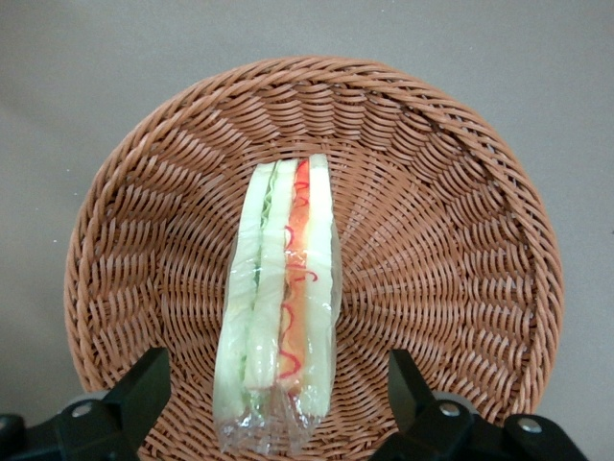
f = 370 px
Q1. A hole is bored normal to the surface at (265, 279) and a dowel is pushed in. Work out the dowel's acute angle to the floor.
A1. 42 degrees

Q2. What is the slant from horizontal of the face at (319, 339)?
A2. 43 degrees

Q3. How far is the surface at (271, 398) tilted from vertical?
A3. 74 degrees

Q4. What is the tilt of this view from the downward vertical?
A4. 6 degrees

